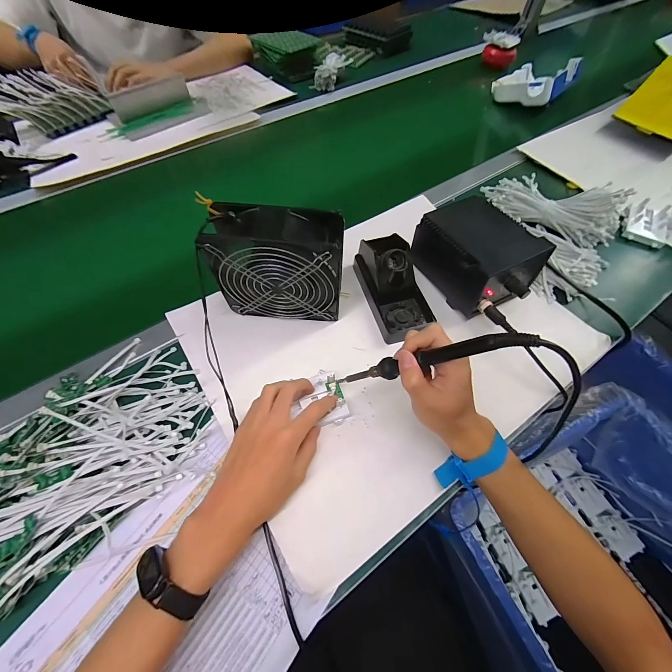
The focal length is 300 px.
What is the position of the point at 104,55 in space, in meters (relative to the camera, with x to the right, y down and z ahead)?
(-0.607, -0.736, 0.796)

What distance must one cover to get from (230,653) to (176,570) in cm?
9.4

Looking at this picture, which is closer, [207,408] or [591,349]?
[207,408]

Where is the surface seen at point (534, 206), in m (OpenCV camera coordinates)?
(0.325, -0.213, 0.496)

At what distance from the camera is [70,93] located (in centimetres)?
64.6

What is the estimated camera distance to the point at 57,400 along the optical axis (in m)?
0.35

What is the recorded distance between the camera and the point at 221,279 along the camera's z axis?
1.159 feet

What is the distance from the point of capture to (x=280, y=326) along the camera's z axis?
44.2cm

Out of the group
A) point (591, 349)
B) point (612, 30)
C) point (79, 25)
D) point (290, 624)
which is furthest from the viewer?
point (612, 30)

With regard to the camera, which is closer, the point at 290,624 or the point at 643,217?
the point at 290,624

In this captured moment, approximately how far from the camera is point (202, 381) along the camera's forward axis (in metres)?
0.38

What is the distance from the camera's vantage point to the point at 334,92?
0.74 m

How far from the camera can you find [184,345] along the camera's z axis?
1.343 feet

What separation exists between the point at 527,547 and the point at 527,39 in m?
1.35

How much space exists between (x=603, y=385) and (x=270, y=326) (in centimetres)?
59.1

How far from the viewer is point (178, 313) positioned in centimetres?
42.1

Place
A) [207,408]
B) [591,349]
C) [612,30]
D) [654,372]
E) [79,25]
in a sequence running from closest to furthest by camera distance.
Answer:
[207,408], [591,349], [79,25], [654,372], [612,30]

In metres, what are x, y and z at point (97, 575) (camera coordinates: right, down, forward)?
(-0.223, 0.224, 0.284)

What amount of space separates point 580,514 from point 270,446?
707 millimetres

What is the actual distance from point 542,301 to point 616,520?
1.672 feet

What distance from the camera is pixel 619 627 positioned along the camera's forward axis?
26.0cm

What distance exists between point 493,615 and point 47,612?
49.8 centimetres

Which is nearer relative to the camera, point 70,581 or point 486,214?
point 70,581
